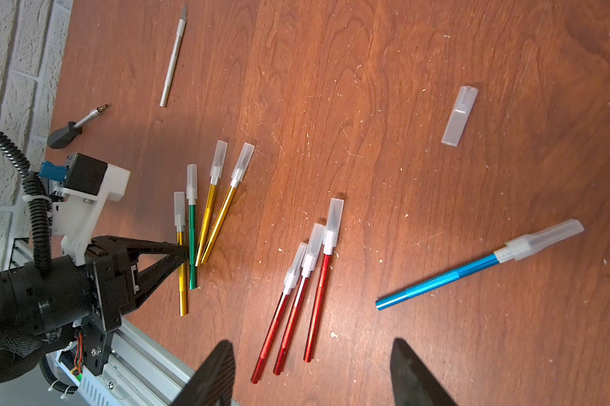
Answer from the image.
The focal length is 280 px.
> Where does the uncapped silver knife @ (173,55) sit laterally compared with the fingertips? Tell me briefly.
Looks like 191 millimeters to the left.
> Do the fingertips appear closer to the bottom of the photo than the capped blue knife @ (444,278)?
Yes.
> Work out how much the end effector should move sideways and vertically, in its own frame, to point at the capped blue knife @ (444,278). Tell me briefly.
It's 95 millimeters to the right and 52 millimeters down.
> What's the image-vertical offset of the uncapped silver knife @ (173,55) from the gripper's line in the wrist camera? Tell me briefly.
About 84 millimeters up.
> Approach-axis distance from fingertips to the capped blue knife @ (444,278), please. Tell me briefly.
Something like 96 millimeters.
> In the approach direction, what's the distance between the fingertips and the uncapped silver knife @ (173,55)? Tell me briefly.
It's 351 millimeters.
